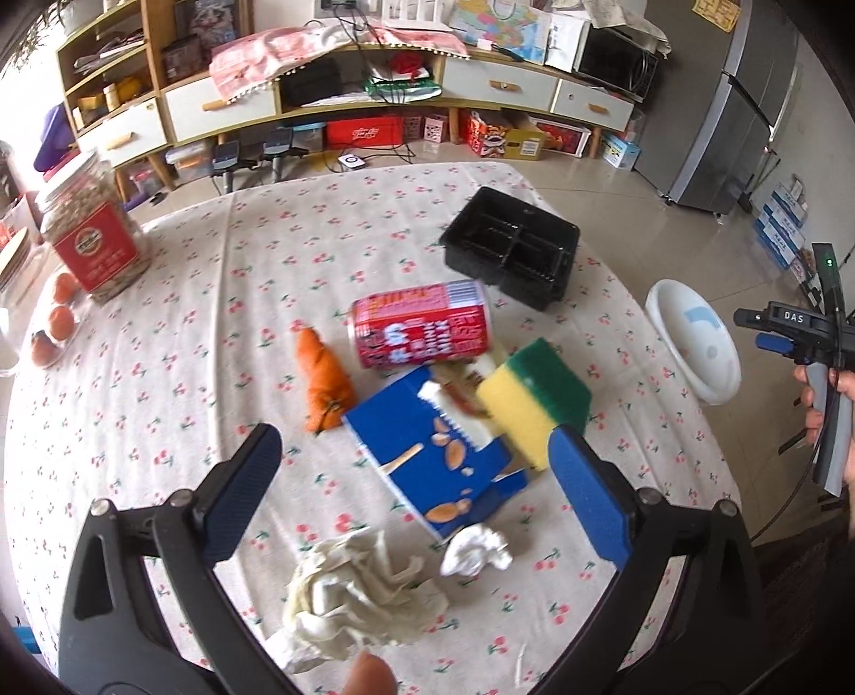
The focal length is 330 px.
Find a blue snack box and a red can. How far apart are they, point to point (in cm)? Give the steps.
Blue snack box: pixel (433, 460), depth: about 18.3 cm
Red can: pixel (420, 332), depth: about 19.5 cm
Difference across the image: about 7.5 cm
Depth difference = 19.5 - 18.3 = 1.2 cm
Distance = sqrt(difference across the image^2 + depth difference^2) = sqrt(7.5^2 + 1.2^2) = 7.6 cm
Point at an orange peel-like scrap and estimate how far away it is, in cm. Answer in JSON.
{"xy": [323, 382], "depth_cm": 20.4}
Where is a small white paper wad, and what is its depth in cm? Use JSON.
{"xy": [475, 551], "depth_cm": 15.2}
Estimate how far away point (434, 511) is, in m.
0.164
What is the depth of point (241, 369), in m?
0.221
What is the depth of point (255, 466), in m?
0.087
